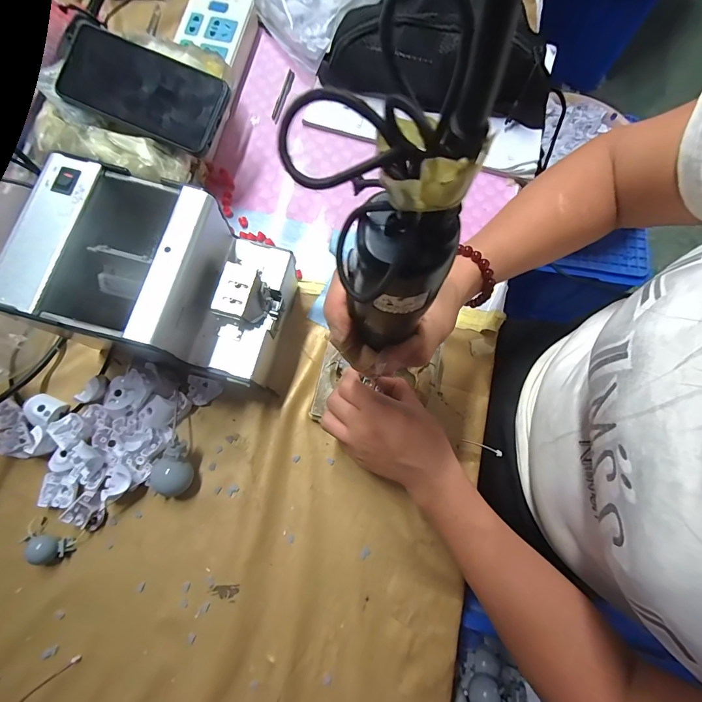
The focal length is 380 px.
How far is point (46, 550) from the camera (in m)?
0.33
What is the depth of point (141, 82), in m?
0.37
